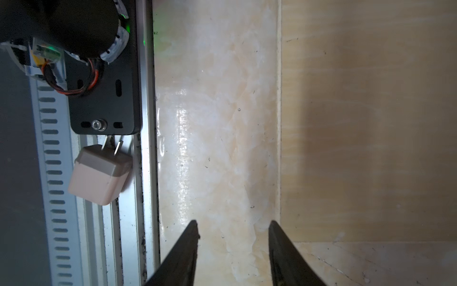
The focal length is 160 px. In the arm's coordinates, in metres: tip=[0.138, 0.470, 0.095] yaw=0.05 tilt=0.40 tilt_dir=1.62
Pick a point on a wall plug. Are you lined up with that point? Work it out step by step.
Wall plug: at (99, 178)
Going straight down, the gripper lands at: (230, 183)
Offset right in the image ≈ -0.130 m
Offset up in the image ≈ 0.012 m
Image right, in the arm's axes = (cos(yaw), sin(yaw)) = (cos(0.05), sin(0.05)) = (0.999, 0.050)
Image up, in the arm's axes = (-sin(yaw), cos(yaw)) = (-0.050, 0.999)
Move = offset right · image right + offset up · image up = -0.130 · (0.999, 0.050) + 0.012 · (-0.050, 0.999) = (-0.130, 0.005) m
Goal = tip + move = (0.138, 0.470) + (-0.130, 0.005) = (0.008, 0.475) m
Length of the move = √((-0.130)² + 0.005²) = 0.130 m
Lined up (within 0.02 m)? 0.130 ≥ 0.02, so no
